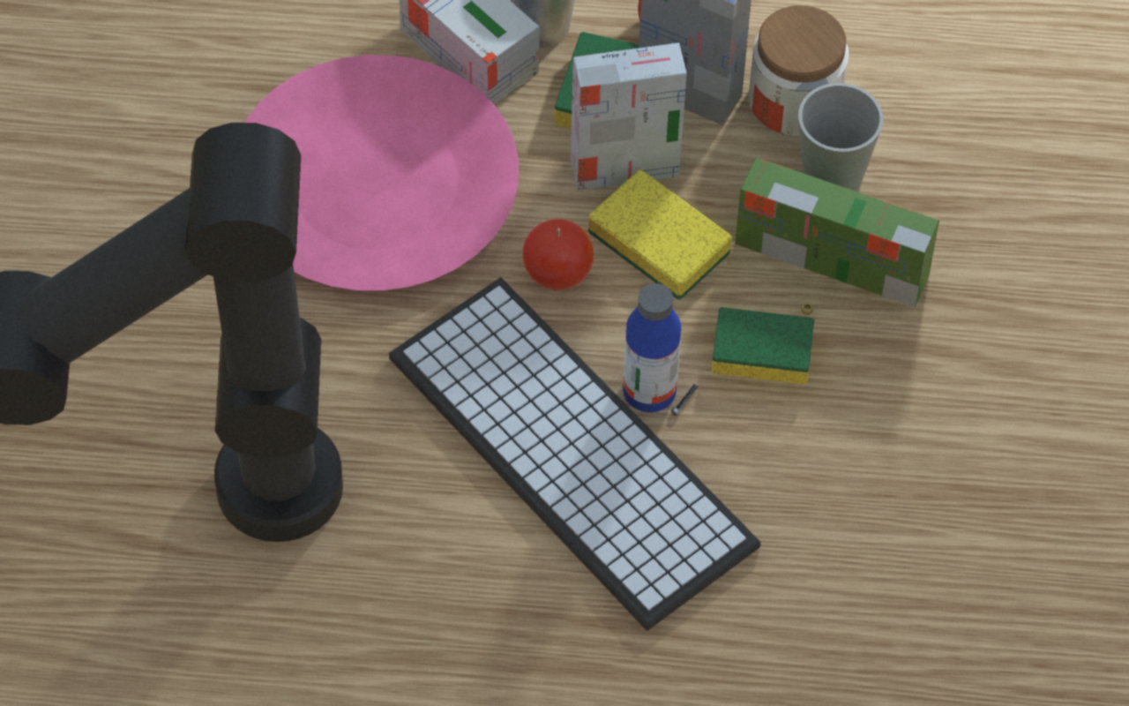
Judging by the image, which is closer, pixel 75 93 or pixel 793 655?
pixel 793 655

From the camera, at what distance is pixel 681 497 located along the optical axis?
3.029 metres

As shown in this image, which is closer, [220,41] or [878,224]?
[878,224]

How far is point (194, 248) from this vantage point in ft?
8.680

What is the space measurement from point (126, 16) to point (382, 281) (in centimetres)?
40.6

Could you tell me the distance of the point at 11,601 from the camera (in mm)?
2981

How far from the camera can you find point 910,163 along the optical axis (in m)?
3.243

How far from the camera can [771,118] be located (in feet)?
10.635

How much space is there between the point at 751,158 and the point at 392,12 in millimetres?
381

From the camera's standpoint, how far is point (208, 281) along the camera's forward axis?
3.161 meters

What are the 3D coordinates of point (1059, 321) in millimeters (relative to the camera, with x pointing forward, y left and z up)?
(3151, -451, 29)

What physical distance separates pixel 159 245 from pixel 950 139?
90.9cm

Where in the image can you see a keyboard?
(575, 453)

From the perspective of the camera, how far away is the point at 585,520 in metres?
3.013

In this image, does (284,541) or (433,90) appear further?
(433,90)

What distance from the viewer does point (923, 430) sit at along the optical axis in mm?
3087

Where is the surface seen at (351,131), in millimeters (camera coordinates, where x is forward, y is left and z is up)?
(3250, 200, 208)

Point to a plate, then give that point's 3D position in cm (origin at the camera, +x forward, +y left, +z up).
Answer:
[392, 169], at (322.6, 16.1, 17.1)

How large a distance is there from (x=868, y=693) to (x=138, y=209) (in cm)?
82.0
